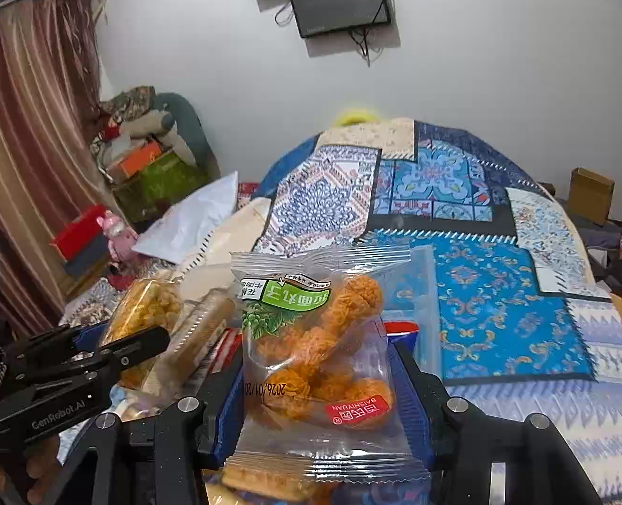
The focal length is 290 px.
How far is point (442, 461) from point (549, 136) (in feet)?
4.844

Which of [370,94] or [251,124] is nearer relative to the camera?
[370,94]

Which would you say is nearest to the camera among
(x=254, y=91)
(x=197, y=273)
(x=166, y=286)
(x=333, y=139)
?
(x=166, y=286)

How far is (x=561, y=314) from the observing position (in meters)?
0.215

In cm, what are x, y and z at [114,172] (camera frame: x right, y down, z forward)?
(-106.9, -45.9, 128.8)

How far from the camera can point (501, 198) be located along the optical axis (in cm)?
39.3

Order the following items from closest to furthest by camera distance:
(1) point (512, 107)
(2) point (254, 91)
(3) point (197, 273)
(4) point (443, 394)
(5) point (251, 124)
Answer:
(4) point (443, 394), (3) point (197, 273), (1) point (512, 107), (2) point (254, 91), (5) point (251, 124)

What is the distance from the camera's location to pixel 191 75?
135.9 cm

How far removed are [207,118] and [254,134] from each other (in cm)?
33.0

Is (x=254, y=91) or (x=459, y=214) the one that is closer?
(x=459, y=214)

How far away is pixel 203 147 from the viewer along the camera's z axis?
1.549 metres

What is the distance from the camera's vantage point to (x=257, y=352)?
102mm

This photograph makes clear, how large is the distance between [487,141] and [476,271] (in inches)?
44.85

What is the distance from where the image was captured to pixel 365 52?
104.4 centimetres

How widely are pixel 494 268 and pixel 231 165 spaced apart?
5.448ft

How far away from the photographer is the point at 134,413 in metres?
0.233

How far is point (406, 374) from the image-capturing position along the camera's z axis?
8.7 centimetres

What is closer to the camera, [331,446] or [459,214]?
[331,446]

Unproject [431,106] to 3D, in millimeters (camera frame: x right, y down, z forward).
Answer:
(523, -659, 1100)

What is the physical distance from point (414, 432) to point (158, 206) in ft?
4.559

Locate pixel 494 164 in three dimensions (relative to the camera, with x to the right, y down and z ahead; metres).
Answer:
(0.353, -0.179, 0.470)

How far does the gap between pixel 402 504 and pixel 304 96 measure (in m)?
1.479

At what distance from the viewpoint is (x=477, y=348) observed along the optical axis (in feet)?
0.707
